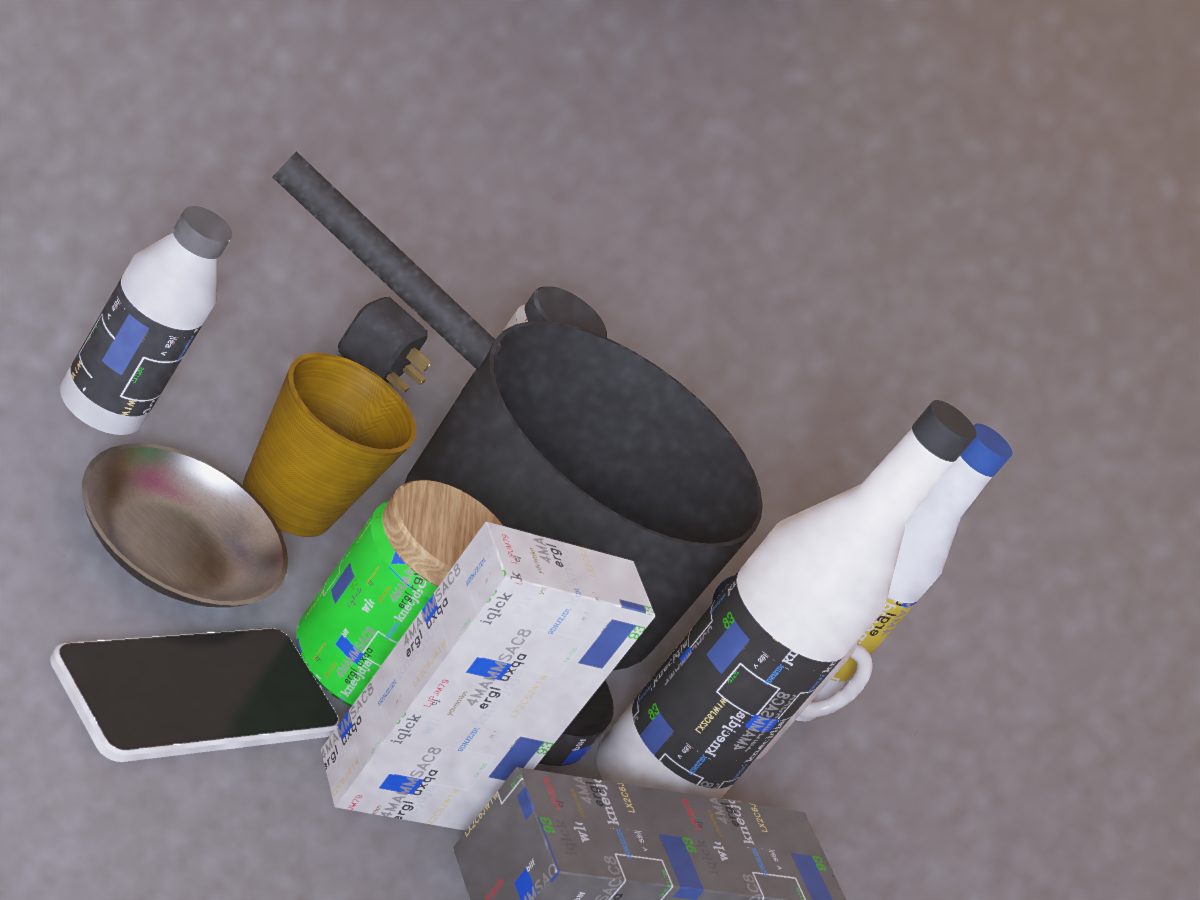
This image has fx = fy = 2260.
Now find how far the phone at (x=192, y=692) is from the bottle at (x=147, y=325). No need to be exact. 0.2 m
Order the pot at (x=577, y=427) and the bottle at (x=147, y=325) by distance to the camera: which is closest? The bottle
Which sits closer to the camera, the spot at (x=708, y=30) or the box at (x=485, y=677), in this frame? The box at (x=485, y=677)
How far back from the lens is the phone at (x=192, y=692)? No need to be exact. 1.2 m
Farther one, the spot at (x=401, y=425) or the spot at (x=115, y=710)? The spot at (x=401, y=425)
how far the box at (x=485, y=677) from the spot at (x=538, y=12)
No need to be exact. 1.2 m
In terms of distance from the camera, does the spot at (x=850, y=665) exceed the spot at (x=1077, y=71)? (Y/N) N
